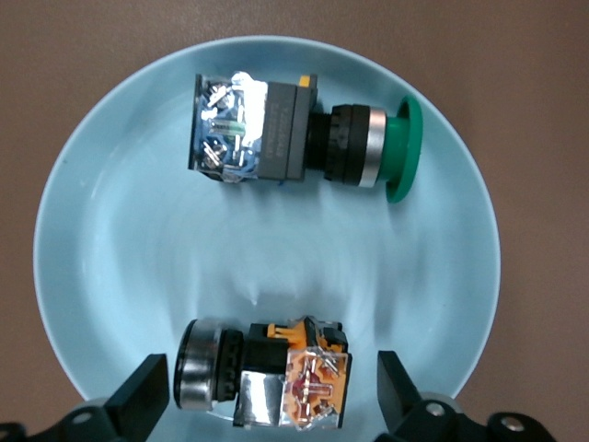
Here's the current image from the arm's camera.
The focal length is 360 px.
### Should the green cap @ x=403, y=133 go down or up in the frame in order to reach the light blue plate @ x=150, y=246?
down

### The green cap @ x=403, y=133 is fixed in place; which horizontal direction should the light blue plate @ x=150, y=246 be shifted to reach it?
right

